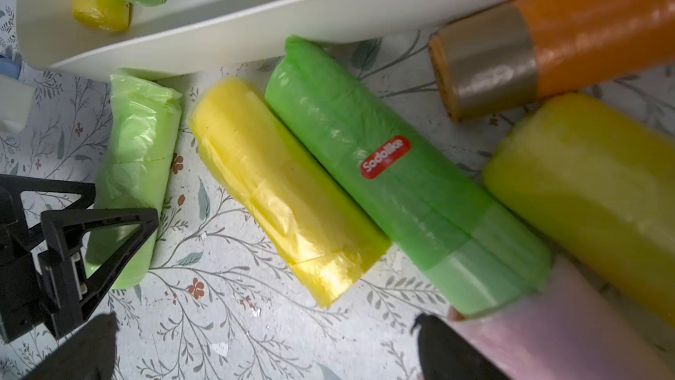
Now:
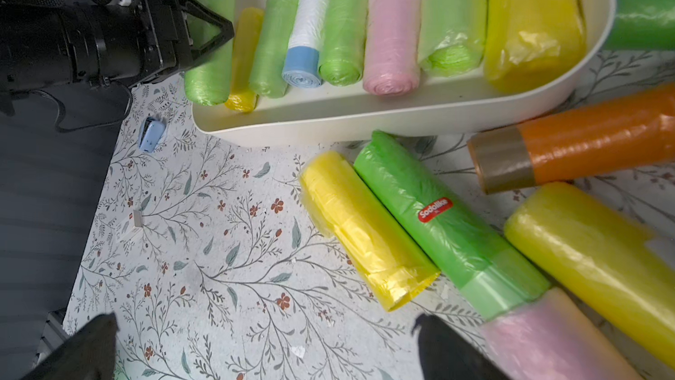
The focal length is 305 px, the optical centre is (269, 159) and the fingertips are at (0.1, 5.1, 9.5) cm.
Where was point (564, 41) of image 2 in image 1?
out of view
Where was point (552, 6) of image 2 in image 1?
out of view
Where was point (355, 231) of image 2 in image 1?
[270, 202]
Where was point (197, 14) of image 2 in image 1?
out of view
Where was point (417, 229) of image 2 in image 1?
[360, 188]
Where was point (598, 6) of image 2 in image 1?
out of view
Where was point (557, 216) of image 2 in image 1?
[579, 155]
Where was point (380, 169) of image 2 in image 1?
[302, 100]
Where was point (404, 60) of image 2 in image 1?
out of view
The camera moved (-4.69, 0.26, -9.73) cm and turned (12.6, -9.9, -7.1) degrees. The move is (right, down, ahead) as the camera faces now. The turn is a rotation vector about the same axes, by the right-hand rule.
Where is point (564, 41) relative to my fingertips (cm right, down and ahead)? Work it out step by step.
In image 1: out of view, so can't triangulate
Depth ≈ 19.9 cm
Right of the camera ≈ 19.4 cm
Down from the camera ≈ -7.2 cm
Offset = (right, down, depth) − fingertips = (19.4, -7.2, 19.9) − (0.1, 5.1, 9.5) = (19.3, -12.3, 10.4) cm
Between the fingers? no
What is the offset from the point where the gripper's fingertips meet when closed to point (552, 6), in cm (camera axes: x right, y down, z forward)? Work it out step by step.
In image 1: out of view, so can't triangulate
Depth ≈ 20.7 cm
Right of the camera ≈ 19.3 cm
Down from the camera ≈ -9.7 cm
Offset = (right, down, depth) − fingertips = (19.3, -9.7, 20.7) − (0.1, 5.1, 9.5) = (19.2, -14.8, 11.2) cm
Between the fingers? no
